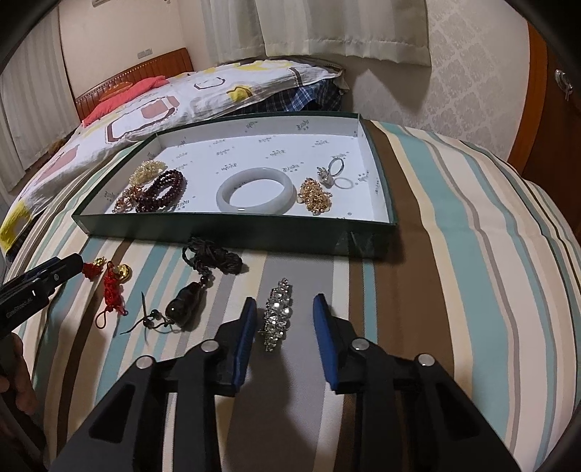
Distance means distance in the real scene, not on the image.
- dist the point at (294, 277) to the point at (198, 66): 2739 millimetres
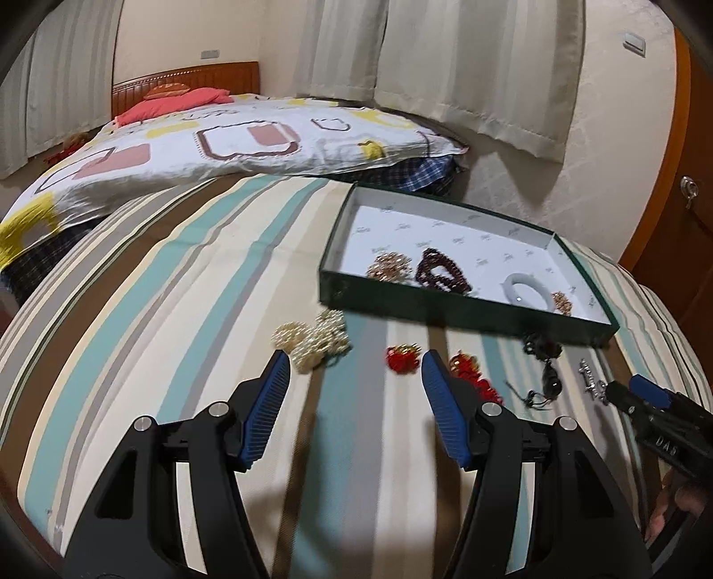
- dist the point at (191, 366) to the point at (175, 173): 449 millimetres
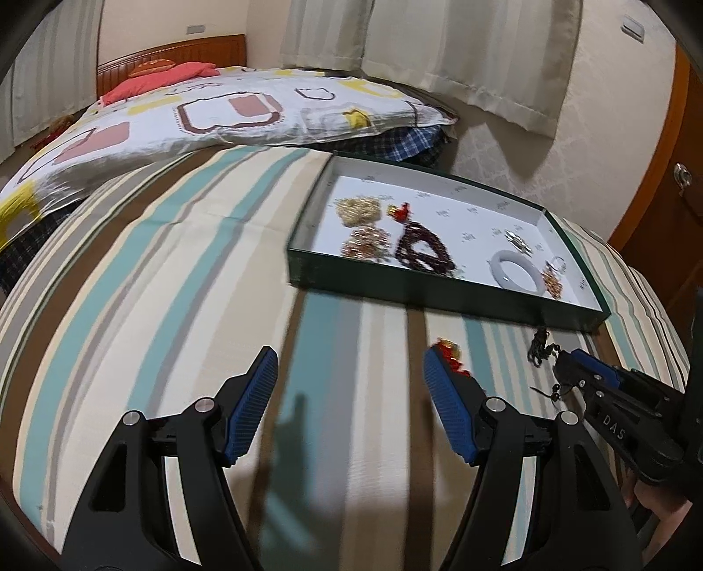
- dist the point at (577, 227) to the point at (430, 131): 560 millimetres
